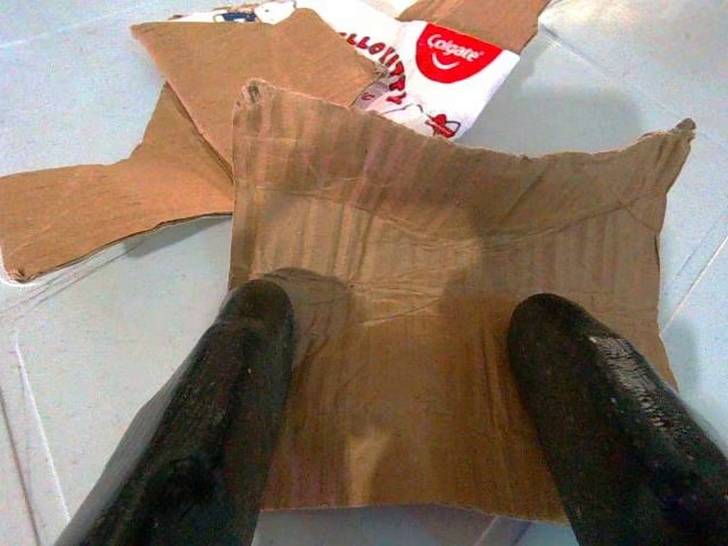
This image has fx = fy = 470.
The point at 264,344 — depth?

2.9 inches.

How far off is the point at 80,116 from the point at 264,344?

4.7 inches.

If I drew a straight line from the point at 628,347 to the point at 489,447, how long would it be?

1.3 inches.

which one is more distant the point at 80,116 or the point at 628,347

The point at 80,116.

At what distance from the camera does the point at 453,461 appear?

3.5 inches.

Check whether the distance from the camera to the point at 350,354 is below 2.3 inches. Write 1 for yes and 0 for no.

0

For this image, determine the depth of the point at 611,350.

2.8 inches.

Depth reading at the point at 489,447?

3.5 inches.

